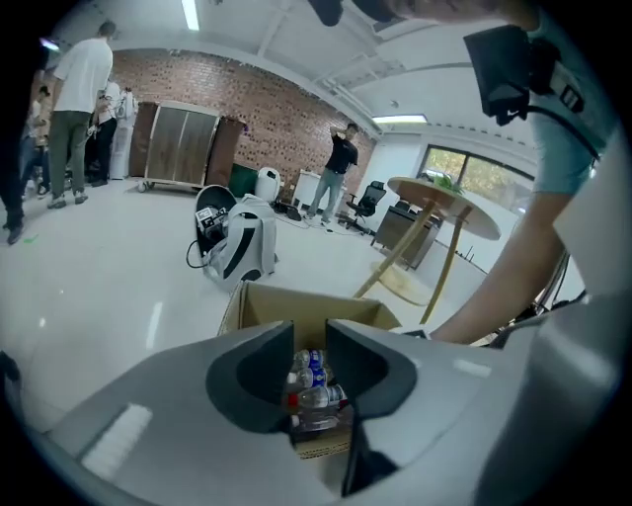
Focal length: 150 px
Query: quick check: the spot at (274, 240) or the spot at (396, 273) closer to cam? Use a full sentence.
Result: From the camera's viewpoint, the closer of the spot at (274, 240) and the spot at (396, 273) is the spot at (274, 240).
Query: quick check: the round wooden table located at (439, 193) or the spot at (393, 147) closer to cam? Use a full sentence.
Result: From the camera's viewpoint, the closer of the round wooden table located at (439, 193) and the spot at (393, 147) is the round wooden table located at (439, 193).
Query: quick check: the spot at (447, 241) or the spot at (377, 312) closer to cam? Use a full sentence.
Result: From the camera's viewpoint, the closer of the spot at (447, 241) and the spot at (377, 312) is the spot at (377, 312).
